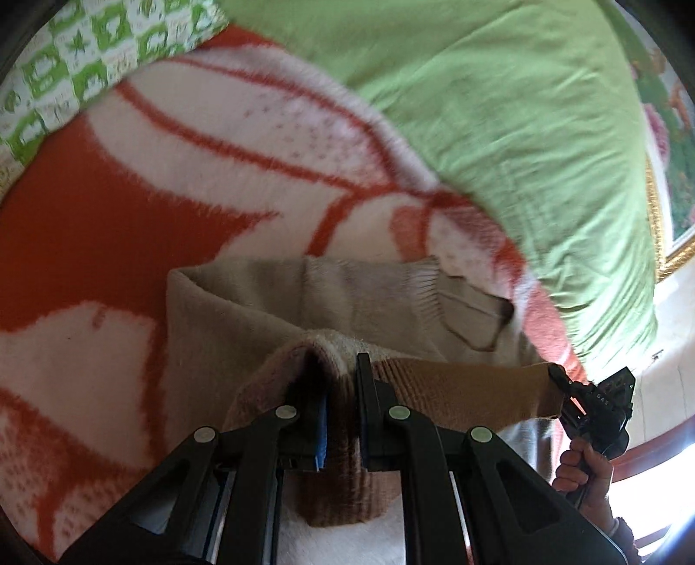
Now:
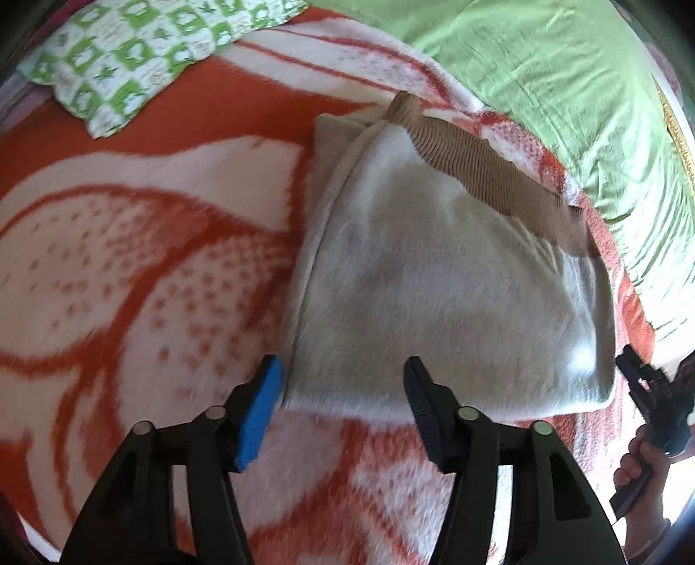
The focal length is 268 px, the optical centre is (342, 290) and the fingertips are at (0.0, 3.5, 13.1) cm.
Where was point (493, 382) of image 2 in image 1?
out of view
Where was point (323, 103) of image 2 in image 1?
[193, 220]
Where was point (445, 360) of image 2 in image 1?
out of view
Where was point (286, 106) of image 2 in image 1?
[140, 229]
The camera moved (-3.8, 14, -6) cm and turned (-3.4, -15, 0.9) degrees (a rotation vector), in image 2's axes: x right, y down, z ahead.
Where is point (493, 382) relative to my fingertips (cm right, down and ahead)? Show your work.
Match in image 1: out of view, so can't triangulate
Depth ≈ 15.0 cm
Right of the camera ≈ 10.0 cm
Down from the camera ≈ 6.2 cm
Offset = (right, down, depth) - fingertips = (10.0, 6.2, 15.0) - (0.0, 3.5, 13.1) = (10.0, 2.7, 1.9) cm
Between the fingers? no
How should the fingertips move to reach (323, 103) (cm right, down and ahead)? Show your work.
Match in image 1: (193, 220)
Lens distortion: too large to triangulate
Depth ≈ 22.9 cm
Right of the camera ≈ -1.9 cm
Down from the camera ≈ -19.4 cm
Offset = (right, down, depth) - fingertips = (-1.9, -19.4, 22.9) - (0.0, 3.5, 13.1) = (-1.9, -22.9, 9.8) cm
Between the fingers? no
